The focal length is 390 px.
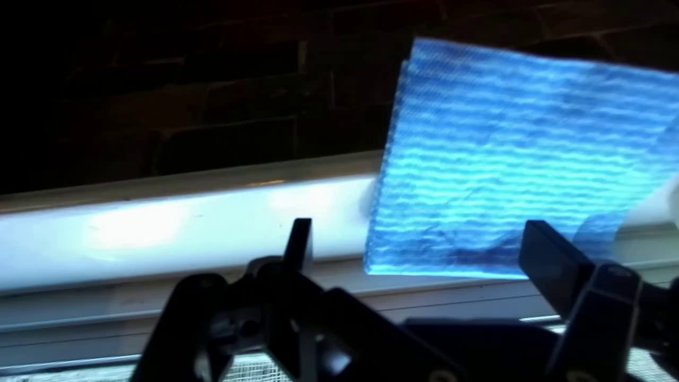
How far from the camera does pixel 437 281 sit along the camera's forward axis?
0.870ft

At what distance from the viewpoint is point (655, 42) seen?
11.03 inches

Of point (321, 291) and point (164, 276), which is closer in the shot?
point (321, 291)

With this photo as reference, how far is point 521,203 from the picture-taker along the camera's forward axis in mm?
217

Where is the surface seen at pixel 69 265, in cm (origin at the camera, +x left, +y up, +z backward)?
(18.4, -4.9, -26.3)

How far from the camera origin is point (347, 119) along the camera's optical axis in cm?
26.6

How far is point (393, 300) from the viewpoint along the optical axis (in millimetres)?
276

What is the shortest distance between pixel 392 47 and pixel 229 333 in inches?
10.47

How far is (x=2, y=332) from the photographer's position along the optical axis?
0.953 feet

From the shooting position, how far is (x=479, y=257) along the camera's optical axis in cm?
23.6

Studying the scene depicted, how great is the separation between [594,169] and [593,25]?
0.165 m

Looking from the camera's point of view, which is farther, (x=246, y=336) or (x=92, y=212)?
(x=92, y=212)

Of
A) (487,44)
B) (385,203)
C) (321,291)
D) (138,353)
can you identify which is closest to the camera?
(321,291)

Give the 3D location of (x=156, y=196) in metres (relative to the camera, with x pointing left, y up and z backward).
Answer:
(0.101, -0.002, -0.213)

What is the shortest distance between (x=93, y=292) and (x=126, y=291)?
0.083 feet

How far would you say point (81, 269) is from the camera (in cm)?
26.7

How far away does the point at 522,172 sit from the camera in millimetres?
199

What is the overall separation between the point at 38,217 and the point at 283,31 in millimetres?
236

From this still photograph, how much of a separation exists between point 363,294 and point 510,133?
0.490 ft

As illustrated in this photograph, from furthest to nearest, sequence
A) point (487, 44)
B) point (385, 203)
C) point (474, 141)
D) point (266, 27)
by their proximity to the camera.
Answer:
1. point (266, 27)
2. point (487, 44)
3. point (385, 203)
4. point (474, 141)

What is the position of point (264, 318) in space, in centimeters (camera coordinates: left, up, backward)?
(2.3, -3.7, -11.4)

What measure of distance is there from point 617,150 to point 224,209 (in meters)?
0.207

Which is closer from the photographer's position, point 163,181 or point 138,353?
point 163,181
